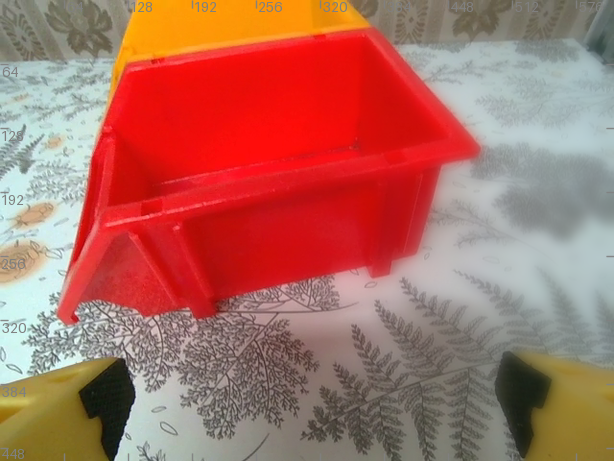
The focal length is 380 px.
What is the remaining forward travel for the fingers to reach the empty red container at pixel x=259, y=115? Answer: 17.2 cm.
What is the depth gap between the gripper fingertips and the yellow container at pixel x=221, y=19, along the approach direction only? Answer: 26.9 cm.
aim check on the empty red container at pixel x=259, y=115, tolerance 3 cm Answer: No.
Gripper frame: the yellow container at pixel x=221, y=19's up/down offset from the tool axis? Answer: Up: 9.8 cm.
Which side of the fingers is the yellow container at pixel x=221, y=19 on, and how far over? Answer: Left: 7.0 cm.
